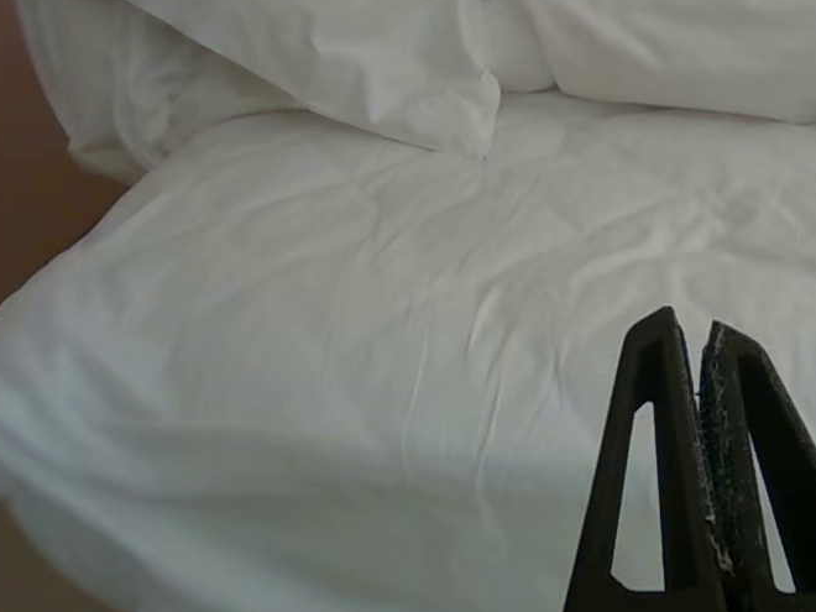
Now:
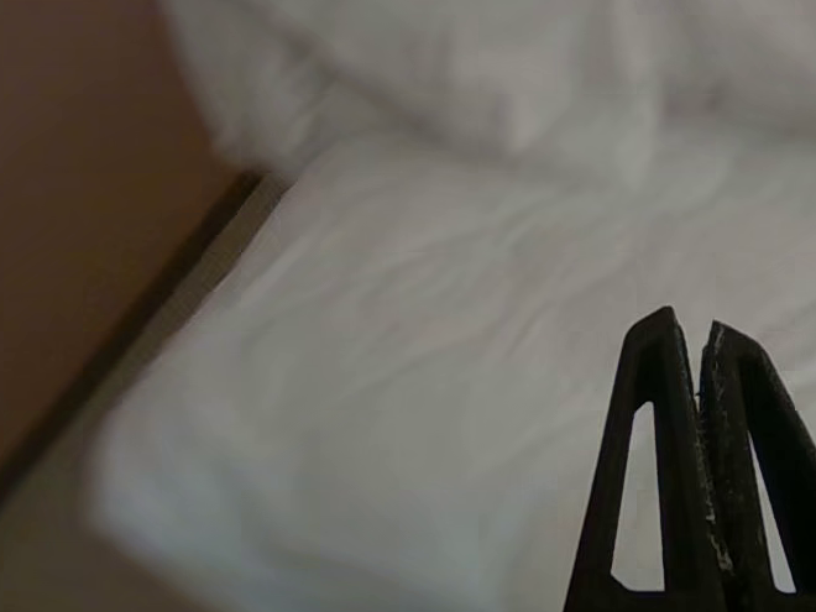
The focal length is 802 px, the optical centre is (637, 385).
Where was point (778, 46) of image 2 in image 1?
[595, 33]
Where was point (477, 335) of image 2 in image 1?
[344, 248]
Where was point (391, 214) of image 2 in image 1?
[256, 173]
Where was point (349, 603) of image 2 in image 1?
[223, 483]
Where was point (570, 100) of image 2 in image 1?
[421, 79]
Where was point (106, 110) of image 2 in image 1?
out of view
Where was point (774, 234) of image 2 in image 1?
[602, 172]
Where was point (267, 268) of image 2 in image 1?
[134, 217]
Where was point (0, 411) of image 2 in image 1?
out of view
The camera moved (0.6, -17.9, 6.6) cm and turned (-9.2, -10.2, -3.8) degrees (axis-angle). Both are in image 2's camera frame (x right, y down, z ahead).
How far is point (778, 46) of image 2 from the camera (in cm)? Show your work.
In image 1: (595, 33)
Lens distortion: small
Without the rotation = (595, 33) rotated by (9.2, 10.2, 3.8) degrees = (772, -136)
Disparity in y = -136 − 46 = -182 px
Pixels from centre = -136 − 385 = -521 px
Depth = (focal length × move down − pixels from centre × move ahead) / disparity = (802 × (-17.9) − (-521) × 6.6) / (-182) = (-14355.8 − (-3438.6)) / (-182) = -10917.2 / (-182) = 60.0 cm
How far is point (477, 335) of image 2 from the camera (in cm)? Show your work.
In image 1: (344, 248)
Lens distortion: small
Without the rotation = (344, 248) rotated by (9.2, 10.2, 3.8) degrees = (503, 106)
Disparity in y = 106 − 335 = -229 px
Pixels from centre = 106 − 385 = -279 px
Depth = (focal length × move down − pixels from centre × move ahead) / disparity = (802 × (-17.9) − (-279) × 6.6) / (-229) = (-14355.8 − (-1841.4)) / (-229) = -12514.4 / (-229) = 54.6 cm
